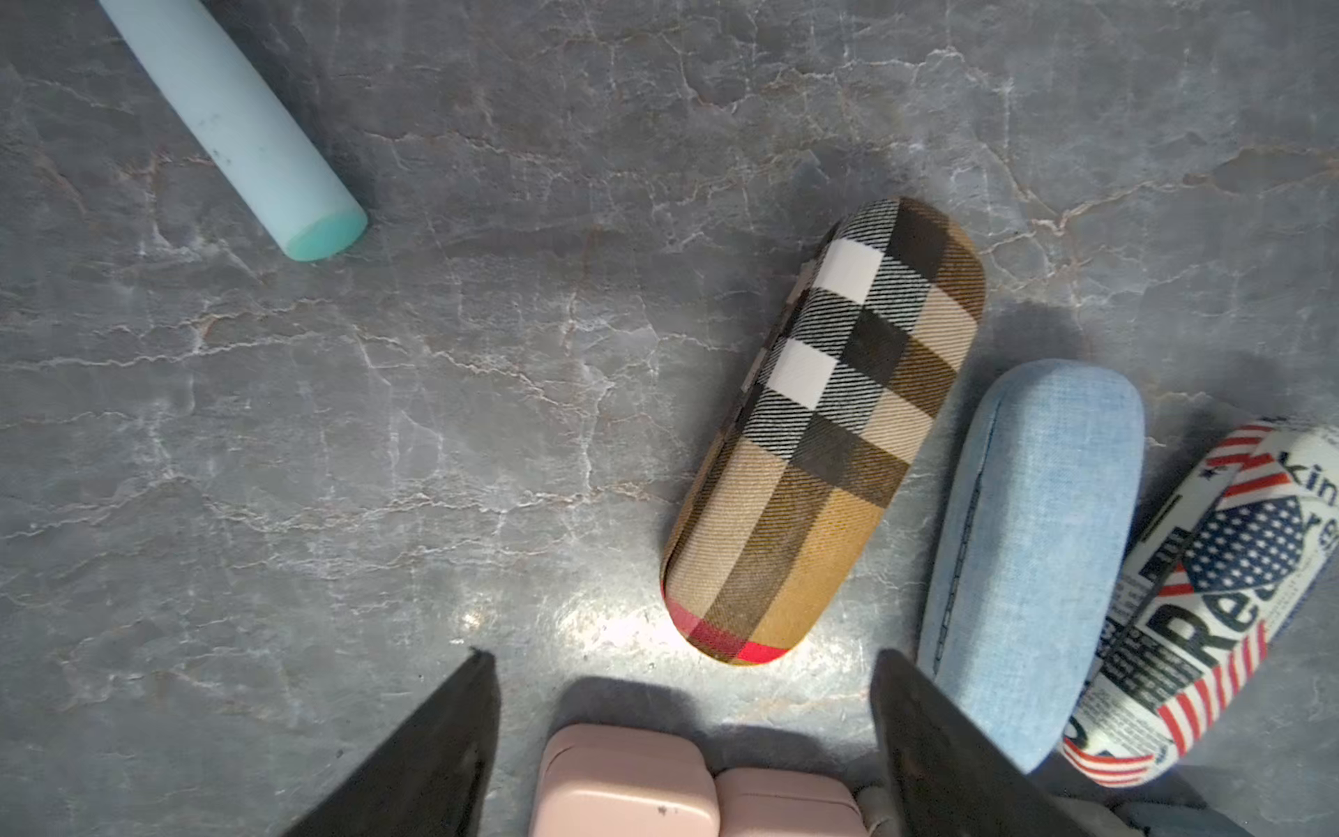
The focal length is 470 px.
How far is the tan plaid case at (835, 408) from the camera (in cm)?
14.7
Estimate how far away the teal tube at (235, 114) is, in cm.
12.8
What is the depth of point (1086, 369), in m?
0.16
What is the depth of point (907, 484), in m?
0.19
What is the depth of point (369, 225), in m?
0.16
